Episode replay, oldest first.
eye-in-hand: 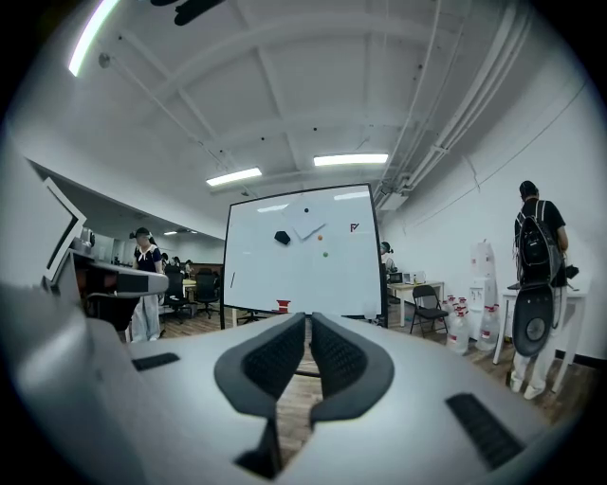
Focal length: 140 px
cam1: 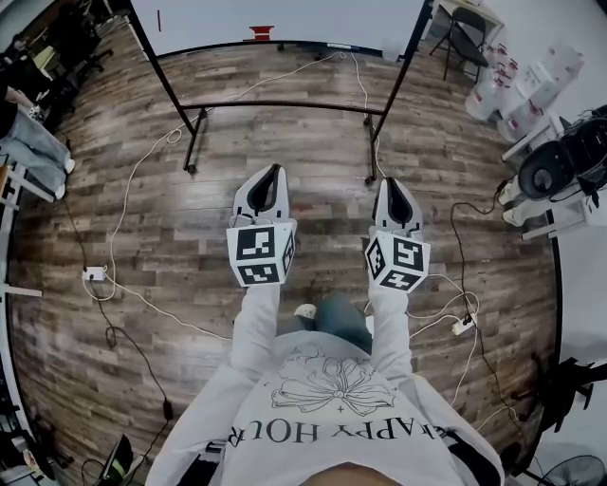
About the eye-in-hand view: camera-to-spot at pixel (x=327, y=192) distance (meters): 1.03
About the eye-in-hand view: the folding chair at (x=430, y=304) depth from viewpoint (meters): 2.37
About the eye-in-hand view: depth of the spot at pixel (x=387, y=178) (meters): 3.23
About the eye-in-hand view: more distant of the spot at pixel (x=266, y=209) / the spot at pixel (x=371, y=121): spot at pixel (x=371, y=121)
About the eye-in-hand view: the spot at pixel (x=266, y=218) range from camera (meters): 1.11
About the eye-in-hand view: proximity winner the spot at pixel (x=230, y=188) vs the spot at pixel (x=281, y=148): spot at pixel (x=281, y=148)
